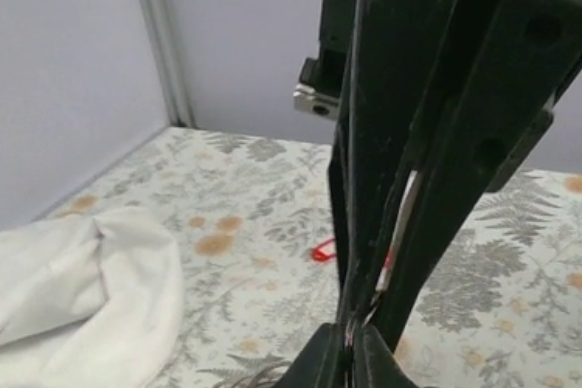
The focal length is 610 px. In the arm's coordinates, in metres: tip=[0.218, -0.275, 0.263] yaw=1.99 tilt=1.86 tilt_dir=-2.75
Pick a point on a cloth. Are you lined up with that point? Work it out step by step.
Cloth: pixel (56, 314)
Spot straight below the gripper: below the picture
Error right in the picture ≈ -0.269 m
Error up in the picture ≈ 0.294 m
Picture right, in the arm's axes = (cos(yaw), sin(yaw)) = (cos(1.99), sin(1.99)) = (-0.407, 0.913)
Picture up, in the arm's axes = (-sin(yaw), cos(yaw)) = (-0.913, -0.407)
Move = error right × picture right + error up × picture up = -0.269 × (-0.407, 0.913) + 0.294 × (-0.913, -0.407) = (-0.159, -0.365) m
Target = tip + move = (0.218, -0.275) + (-0.159, -0.365) = (0.059, -0.640) m
Distance to move = √((-0.159)² + (-0.365)²) = 0.398 m
Lined up (within 0.02 m)? 0.398 ≥ 0.02, so no
